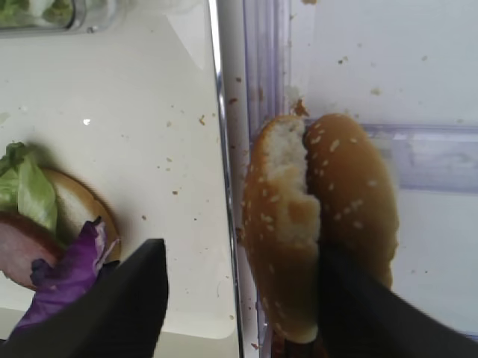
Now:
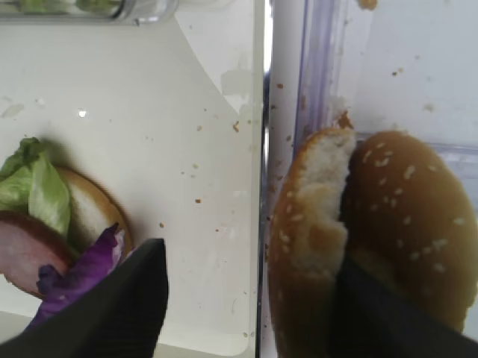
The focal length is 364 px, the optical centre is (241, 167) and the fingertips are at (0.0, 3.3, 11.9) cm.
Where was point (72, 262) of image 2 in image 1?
[61, 254]
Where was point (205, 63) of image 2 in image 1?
[166, 62]
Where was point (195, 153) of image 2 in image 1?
[167, 147]
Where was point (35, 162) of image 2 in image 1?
[21, 165]
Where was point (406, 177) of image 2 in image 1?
[331, 150]
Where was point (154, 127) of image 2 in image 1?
[128, 126]
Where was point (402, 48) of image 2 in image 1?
[345, 37]
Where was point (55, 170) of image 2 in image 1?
[41, 171]
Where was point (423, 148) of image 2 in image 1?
[350, 125]
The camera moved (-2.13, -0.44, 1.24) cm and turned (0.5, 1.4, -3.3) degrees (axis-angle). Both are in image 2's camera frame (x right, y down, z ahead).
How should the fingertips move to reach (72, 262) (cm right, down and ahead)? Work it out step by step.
In image 1: (61, 254)
Lens distortion: small
With the camera's turn undone = (61, 254) rotated by (-0.5, -1.4, 3.3) degrees = (45, 248)
Parallax in x = 45 - 72 = -27 px
Pixels from centre = 45 - 241 = -196 px
Depth = (focal length * move right - pixels from centre * move ahead) / parallax = (364 * (-2.13) - (-196) * 1.24) / (-27) = (-775.32 - (-243.04)) / (-27) = -532.28 / (-27) = 19.7 cm
Right of the camera ~ -9.0 cm
Down from the camera ~ 5.1 cm
From the fingertips = (right, down, depth) - fingertips = (-9.0, 5.1, 19.7) - (0.0, 3.3, 11.9) = (-9.0, 1.8, 7.8) cm
Would the fingertips close on that exact spot? no
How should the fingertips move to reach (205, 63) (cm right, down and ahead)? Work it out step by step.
In image 1: (166, 62)
Lens distortion: small
With the camera's turn undone = (166, 62) rotated by (-0.5, -1.4, 3.3) degrees = (163, 60)
Parallax in x = 163 - 205 = -42 px
Pixels from centre = 163 - 241 = -78 px
Depth = (focal length * move right - pixels from centre * move ahead) / parallax = (364 * (-2.13) - (-78) * 1.24) / (-42) = (-775.32 - (-96.72)) / (-42) = -678.6 / (-42) = 16.2 cm
Right of the camera = (x - centre x) * depth / focal length = (205 - 241) * 16.2 / 364 = -1.6 cm
Down from the camera = (y - centre y) * depth / focal length = (63 - 167) * 16.2 / 364 = -4.6 cm
From the fingertips = (right, down, depth) - fingertips = (-1.6, -4.6, 16.2) - (0.0, 3.3, 11.9) = (-1.6, -7.9, 4.3) cm
Would the fingertips close on that exact spot? no
